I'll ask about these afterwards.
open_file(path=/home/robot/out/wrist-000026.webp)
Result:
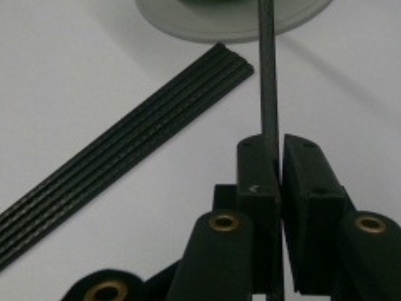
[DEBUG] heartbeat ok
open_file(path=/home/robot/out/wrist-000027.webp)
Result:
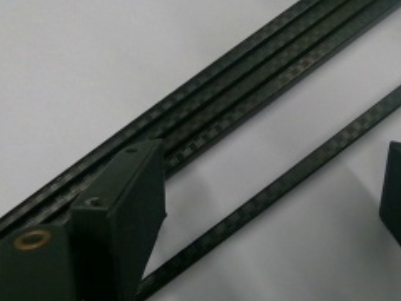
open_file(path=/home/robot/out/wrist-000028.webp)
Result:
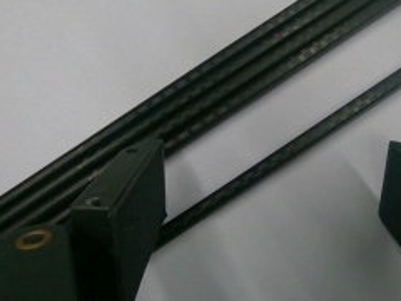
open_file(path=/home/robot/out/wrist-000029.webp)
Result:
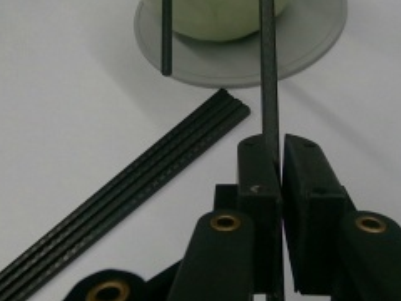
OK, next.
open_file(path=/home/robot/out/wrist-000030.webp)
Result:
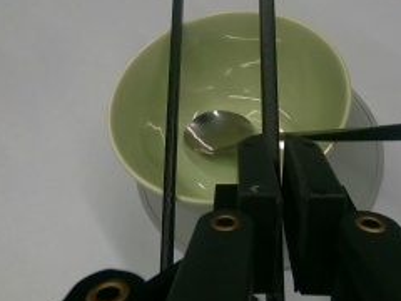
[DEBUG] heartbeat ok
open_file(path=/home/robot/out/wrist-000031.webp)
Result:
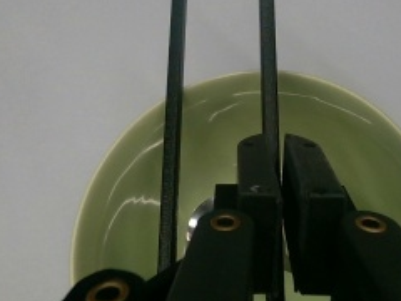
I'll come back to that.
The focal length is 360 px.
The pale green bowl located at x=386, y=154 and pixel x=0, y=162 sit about 226 mm from each other.
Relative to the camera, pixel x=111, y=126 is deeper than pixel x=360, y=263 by 179 mm.
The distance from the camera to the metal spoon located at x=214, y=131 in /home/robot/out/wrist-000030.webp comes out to 230 mm.
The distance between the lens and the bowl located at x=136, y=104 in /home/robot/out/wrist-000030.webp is 208 mm.
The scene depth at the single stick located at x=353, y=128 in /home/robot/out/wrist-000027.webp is 113 mm.
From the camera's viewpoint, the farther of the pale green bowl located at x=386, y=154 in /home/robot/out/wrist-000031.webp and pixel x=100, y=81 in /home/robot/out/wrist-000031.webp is pixel x=100, y=81 in /home/robot/out/wrist-000031.webp.
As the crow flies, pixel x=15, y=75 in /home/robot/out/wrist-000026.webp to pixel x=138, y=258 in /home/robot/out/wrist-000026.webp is 161 mm.
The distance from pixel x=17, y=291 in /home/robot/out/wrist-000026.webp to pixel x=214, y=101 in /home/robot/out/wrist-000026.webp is 136 mm.
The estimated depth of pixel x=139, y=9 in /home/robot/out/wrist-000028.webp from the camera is 138 mm.
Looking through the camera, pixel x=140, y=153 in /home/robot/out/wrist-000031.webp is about 151 mm away.
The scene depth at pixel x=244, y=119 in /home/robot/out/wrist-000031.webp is 162 mm.
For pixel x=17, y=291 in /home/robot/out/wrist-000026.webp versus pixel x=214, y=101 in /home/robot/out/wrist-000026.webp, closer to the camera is pixel x=17, y=291 in /home/robot/out/wrist-000026.webp.
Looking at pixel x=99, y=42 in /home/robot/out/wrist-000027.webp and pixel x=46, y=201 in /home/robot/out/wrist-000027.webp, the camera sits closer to pixel x=46, y=201 in /home/robot/out/wrist-000027.webp.
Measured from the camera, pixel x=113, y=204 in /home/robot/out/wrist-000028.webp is 66 mm away.
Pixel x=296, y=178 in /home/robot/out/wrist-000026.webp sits 80 mm from the camera.
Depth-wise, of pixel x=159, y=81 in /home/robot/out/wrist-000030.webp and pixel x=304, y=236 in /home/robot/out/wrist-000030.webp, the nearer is pixel x=304, y=236 in /home/robot/out/wrist-000030.webp.
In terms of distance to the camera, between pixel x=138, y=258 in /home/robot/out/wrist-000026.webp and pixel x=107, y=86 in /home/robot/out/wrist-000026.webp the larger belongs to pixel x=107, y=86 in /home/robot/out/wrist-000026.webp.
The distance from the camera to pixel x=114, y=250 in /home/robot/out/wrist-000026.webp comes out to 181 mm.
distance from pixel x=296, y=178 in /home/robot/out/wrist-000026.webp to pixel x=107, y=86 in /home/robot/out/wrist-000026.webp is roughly 181 mm
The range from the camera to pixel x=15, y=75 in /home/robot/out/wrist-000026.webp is 257 mm.
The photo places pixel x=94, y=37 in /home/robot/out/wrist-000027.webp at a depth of 140 mm.
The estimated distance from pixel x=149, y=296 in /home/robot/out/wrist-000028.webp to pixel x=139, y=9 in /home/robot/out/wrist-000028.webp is 100 mm.
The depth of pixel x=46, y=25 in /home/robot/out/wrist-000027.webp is 145 mm.
